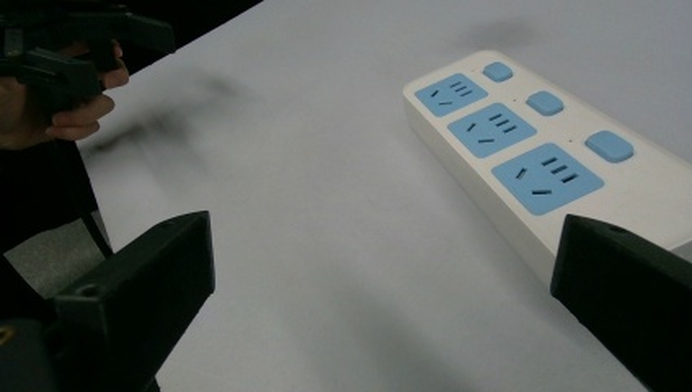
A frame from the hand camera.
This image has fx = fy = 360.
[INFO] farther one between point column 131, row 97 and point column 570, row 219: point column 131, row 97
[INFO] point column 309, row 89 camera range: 330 millimeters
[INFO] point column 586, row 126 depth: 169 millimeters
[INFO] camera depth of point column 144, row 317: 65 millimeters
[INFO] point column 142, row 115 or point column 328, row 249 in front: point column 328, row 249
[INFO] Euclidean distance point column 142, row 115 to point column 586, row 126: 429 millimeters
[INFO] estimated 3D distance, point column 570, row 219 to point column 328, row 249: 138 millimeters
